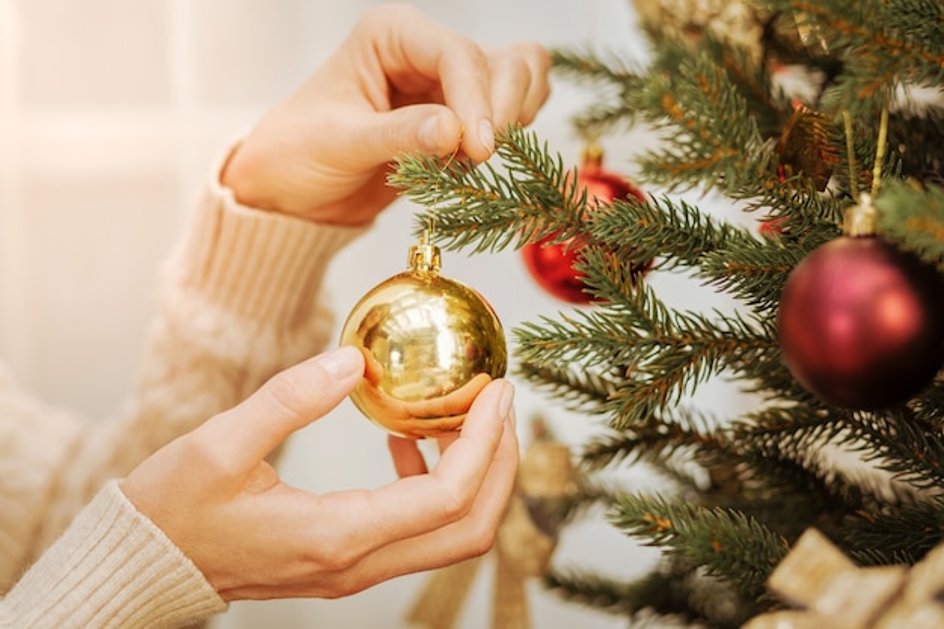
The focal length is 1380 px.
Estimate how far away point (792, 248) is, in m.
0.475
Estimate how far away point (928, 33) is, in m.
0.433
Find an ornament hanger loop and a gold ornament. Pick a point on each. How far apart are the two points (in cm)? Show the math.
Ornament hanger loop: pixel (864, 207), depth: about 41.9 cm
Gold ornament: pixel (424, 349), depth: about 48.3 cm
Gap across the image: about 14.3 cm
Depth gap = 48.3 - 41.9 = 6.4 cm
Straight-line distance = sqrt(gap across the image^2 + depth gap^2) = sqrt(14.3^2 + 6.4^2) = 15.7 cm
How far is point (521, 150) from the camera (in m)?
0.488
